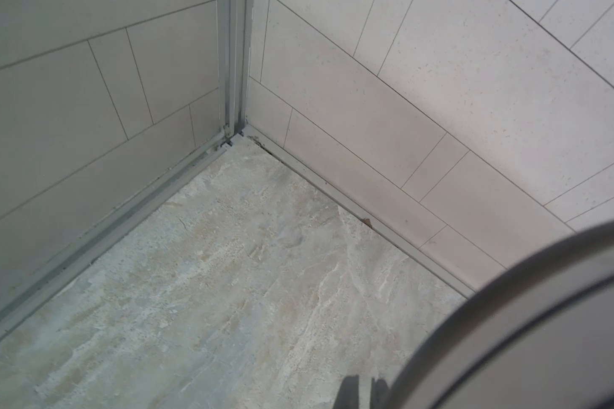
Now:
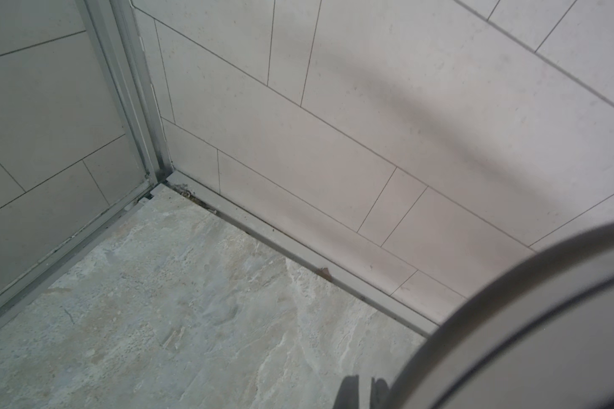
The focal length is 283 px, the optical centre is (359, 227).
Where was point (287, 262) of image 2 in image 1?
[339, 208]
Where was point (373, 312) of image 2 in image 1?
[406, 258]
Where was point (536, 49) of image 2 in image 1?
[570, 47]
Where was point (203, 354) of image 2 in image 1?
[279, 267]
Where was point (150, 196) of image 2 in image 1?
[231, 143]
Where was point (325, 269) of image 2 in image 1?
[367, 220]
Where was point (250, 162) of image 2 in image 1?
[320, 120]
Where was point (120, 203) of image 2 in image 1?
[202, 147]
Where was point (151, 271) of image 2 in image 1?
[238, 200]
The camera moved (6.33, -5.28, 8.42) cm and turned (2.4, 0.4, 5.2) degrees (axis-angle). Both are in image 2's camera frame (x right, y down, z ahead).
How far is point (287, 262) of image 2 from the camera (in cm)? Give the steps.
Same point in image 1: (339, 208)
Lens distortion: small
Without the rotation = (339, 208) rotated by (-2.4, -0.4, -5.2) degrees = (336, 222)
Disparity in x = 336 - 287 = 49 px
Pixels from centre = 336 - 359 = -23 px
Depth = (focal length * move right - pixels from centre * move ahead) / disparity = (283 * 6.33 - (-23) * 8.42) / 49 = (1791.39 - (-193.66)) / 49 = 1985.05 / 49 = 40.5 cm
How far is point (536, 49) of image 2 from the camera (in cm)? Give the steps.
Same point in image 1: (570, 47)
Lens distortion: small, but non-square pixels can throw off triangulation
Depth by eye ≈ 18.6 cm
